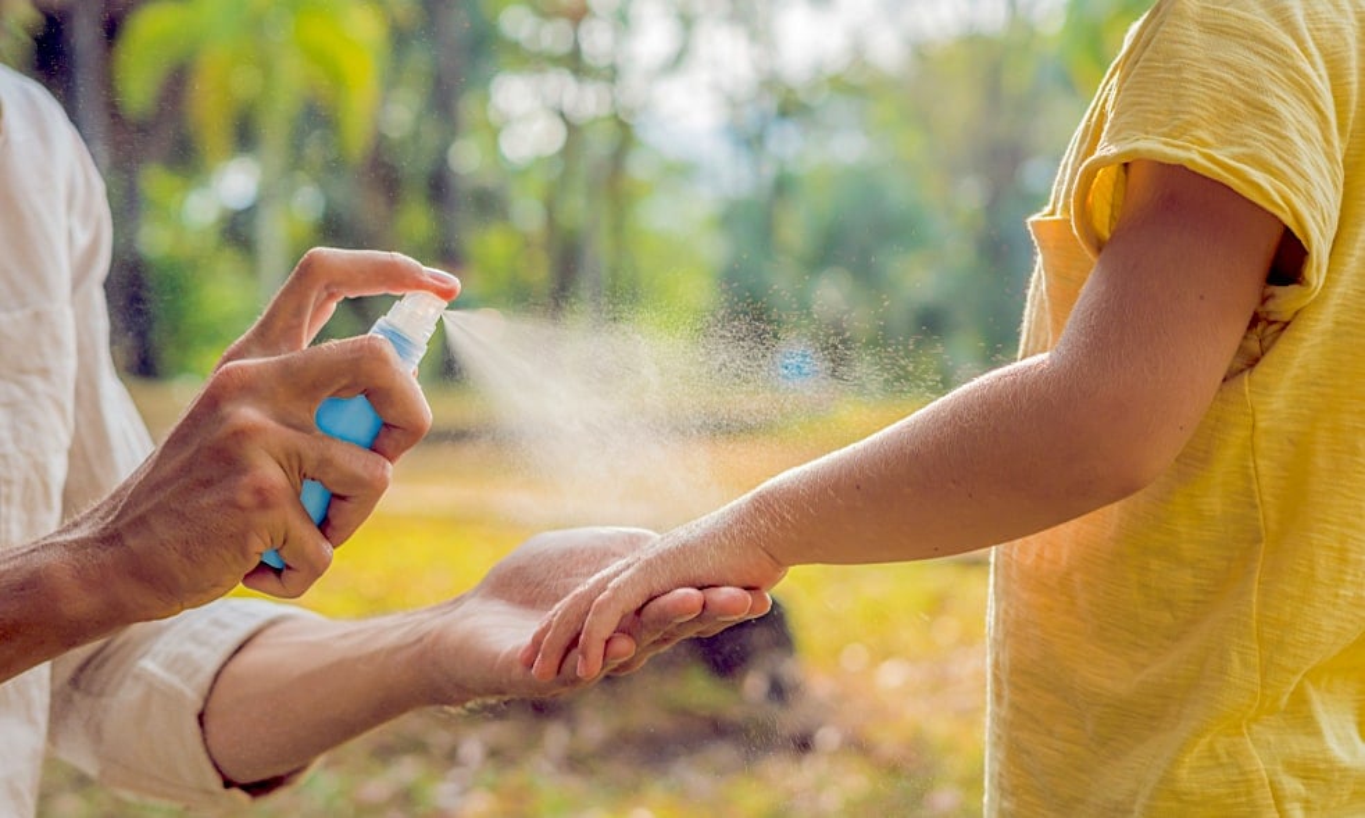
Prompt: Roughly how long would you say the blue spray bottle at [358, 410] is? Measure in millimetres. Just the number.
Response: 115

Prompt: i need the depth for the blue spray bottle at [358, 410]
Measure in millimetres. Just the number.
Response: 724

